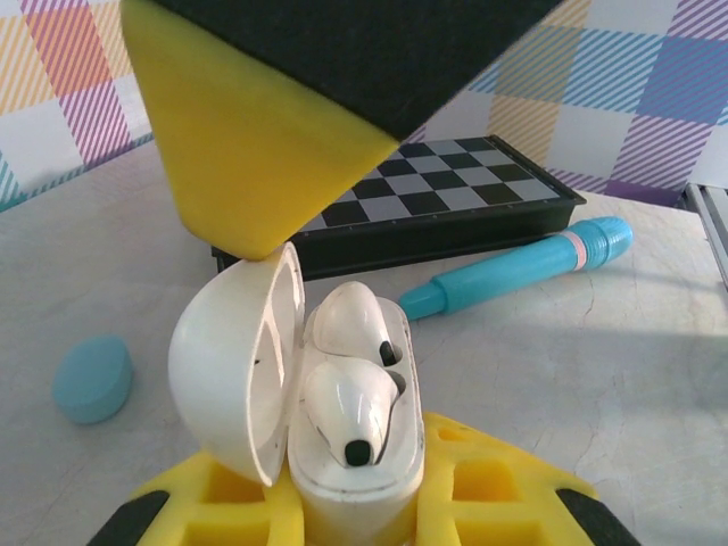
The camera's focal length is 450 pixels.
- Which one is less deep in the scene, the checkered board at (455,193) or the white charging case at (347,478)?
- The white charging case.
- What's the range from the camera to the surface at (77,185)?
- 528 mm.
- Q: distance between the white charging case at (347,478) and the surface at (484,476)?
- 23 mm.
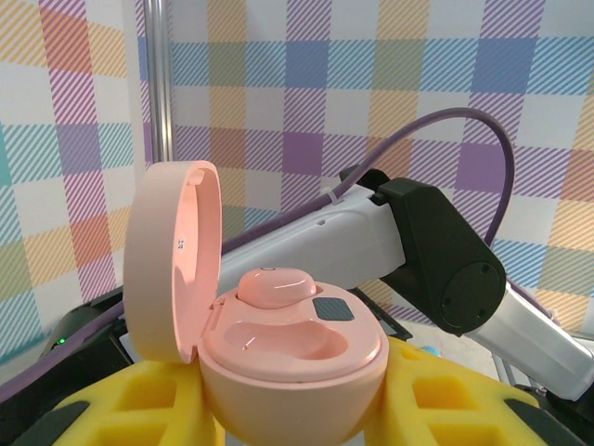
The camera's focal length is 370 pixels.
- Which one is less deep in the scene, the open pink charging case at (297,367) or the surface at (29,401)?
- The open pink charging case at (297,367).
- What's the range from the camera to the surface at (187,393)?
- 65 mm.
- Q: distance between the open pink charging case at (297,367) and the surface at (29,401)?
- 199 mm.
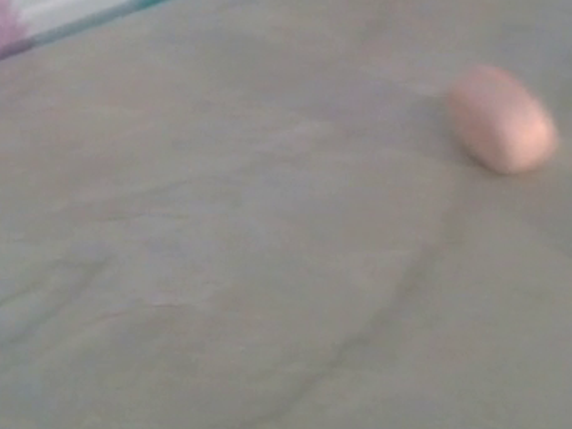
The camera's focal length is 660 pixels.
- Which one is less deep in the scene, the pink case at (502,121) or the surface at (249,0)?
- The pink case at (502,121).
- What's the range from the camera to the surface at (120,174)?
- 370 mm.
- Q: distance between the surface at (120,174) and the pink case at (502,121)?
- 207 mm.
